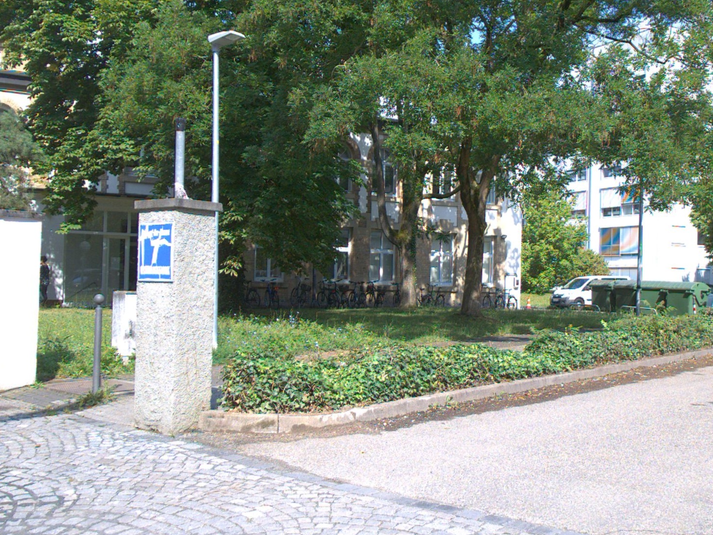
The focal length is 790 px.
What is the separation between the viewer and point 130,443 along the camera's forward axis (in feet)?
21.1

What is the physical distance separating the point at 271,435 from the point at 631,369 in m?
7.32

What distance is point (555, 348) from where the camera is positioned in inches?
451

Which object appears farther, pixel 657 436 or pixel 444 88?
pixel 444 88

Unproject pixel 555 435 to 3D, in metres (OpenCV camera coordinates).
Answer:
(1.84, 1.48, 7.19)

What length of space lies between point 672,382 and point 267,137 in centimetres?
898

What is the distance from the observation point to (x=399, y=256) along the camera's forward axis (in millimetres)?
34342

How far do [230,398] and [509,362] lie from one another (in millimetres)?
3984

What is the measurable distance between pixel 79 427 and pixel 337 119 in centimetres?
753

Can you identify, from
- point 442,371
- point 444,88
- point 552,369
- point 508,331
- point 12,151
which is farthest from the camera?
point 12,151

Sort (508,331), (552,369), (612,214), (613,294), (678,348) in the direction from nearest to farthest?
(552,369) < (678,348) < (508,331) < (613,294) < (612,214)

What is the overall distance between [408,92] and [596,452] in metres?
7.41

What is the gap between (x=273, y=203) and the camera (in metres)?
17.7

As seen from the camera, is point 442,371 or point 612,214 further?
point 612,214

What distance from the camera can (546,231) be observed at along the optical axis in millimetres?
50871

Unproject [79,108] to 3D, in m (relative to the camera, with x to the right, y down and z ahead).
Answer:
(-8.57, -4.69, 24.89)

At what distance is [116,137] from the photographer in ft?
68.5

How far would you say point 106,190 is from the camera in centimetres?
2769

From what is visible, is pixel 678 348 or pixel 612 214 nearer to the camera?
pixel 678 348

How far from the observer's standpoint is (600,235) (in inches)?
2511

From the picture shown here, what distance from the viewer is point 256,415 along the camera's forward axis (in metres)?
7.18

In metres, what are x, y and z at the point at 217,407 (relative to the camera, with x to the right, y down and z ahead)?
(-1.28, 1.23, 7.34)

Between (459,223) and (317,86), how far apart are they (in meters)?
22.7
